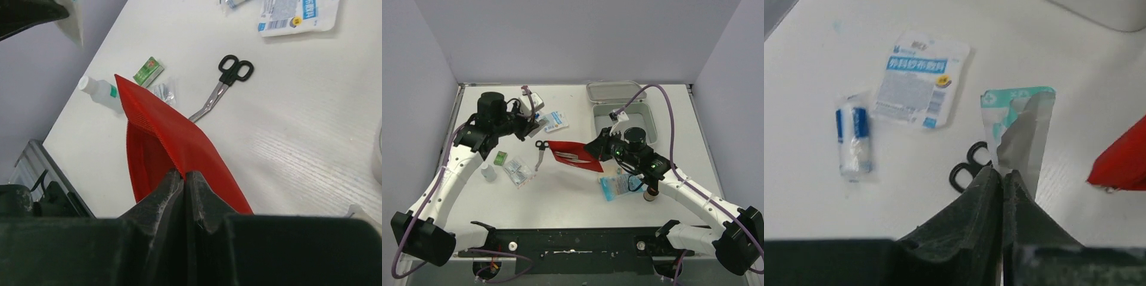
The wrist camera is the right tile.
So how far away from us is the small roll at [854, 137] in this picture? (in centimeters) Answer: Maybe 44.4 centimeters.
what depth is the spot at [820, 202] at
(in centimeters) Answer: I'd estimate 46.9 centimeters.
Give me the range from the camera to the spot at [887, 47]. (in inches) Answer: 19.1 inches from the camera.
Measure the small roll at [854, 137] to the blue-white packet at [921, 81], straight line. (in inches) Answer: Around 3.8 inches.
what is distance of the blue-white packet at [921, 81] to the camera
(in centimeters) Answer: 44.3 centimeters.
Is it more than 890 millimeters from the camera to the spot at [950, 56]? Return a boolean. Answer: false
